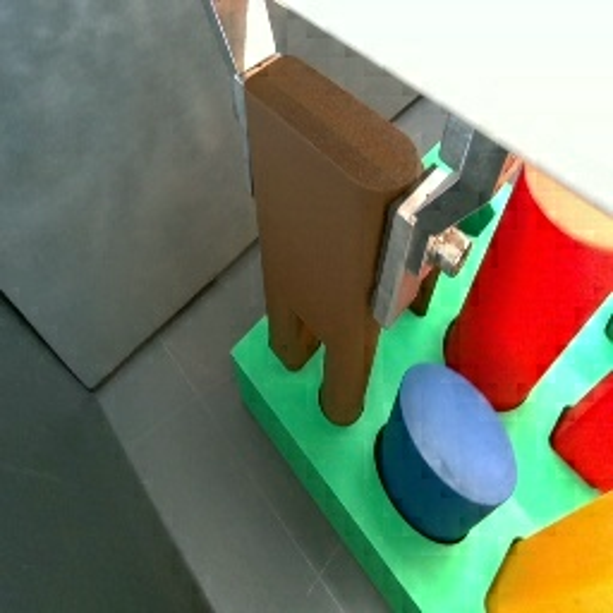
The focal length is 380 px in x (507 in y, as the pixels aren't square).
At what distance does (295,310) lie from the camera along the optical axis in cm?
18.8

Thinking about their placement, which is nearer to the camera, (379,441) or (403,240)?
(403,240)

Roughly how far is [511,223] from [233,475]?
0.641 ft

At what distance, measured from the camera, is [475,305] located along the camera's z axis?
0.194m

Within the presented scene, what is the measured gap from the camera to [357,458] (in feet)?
0.663

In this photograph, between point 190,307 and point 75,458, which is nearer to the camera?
point 75,458

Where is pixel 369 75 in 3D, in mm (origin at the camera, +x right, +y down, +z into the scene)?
(74, -185, 394)

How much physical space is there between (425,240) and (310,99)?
0.057 metres

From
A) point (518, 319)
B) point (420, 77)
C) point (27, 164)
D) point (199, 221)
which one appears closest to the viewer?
point (420, 77)

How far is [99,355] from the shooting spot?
275 millimetres

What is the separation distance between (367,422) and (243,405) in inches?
3.89

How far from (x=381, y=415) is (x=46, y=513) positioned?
0.539 ft

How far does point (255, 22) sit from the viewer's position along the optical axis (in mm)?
133

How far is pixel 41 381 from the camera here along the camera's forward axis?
222 millimetres

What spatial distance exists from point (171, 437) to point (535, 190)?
0.781ft

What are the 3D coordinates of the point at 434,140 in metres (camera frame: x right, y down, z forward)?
(0.147, -0.138, 0.406)

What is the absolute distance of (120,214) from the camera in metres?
0.277

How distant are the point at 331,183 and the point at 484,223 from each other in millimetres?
222

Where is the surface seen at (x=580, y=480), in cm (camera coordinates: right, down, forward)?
(14.8, 6.8, 19.5)

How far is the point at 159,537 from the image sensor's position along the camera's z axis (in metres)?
0.221

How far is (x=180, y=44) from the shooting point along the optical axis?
29.2 cm

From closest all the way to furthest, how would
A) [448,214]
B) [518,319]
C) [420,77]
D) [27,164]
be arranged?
[420,77] → [448,214] → [518,319] → [27,164]

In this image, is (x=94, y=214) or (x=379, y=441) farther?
(x=94, y=214)
